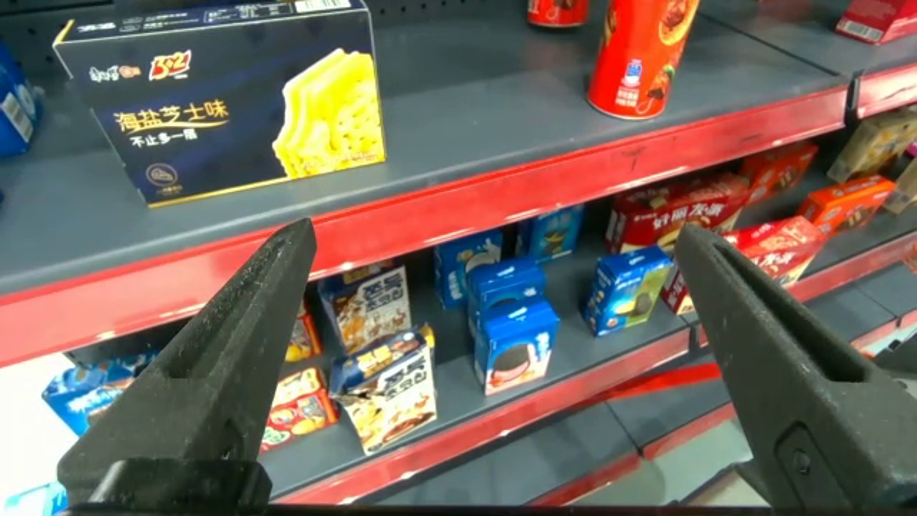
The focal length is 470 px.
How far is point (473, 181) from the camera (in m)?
0.325
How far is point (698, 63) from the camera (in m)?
0.465
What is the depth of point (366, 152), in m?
0.320
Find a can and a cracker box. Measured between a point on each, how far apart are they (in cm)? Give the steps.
Can: pixel (648, 23), depth ≈ 33.2 cm
Cracker box: pixel (227, 91), depth ≈ 26.3 cm
Gap in the image plane ≈ 27.6 cm
Depth gap = 33.2 - 26.3 = 6.9 cm
Total distance = √(gap in the image plane² + depth gap²) = √(27.6² + 6.9²) = 28.4 cm
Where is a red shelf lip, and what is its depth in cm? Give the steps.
Position in the image: (886, 86)
Edges: (882, 72), (891, 108)
Size in the image = √((891 - 882)² + (108 - 72)²) = 37 px
Real size ≈ 3.9 cm
Distance = focal length · real size / size in the image = 470 · 3.9 / 37 = 49.5 cm
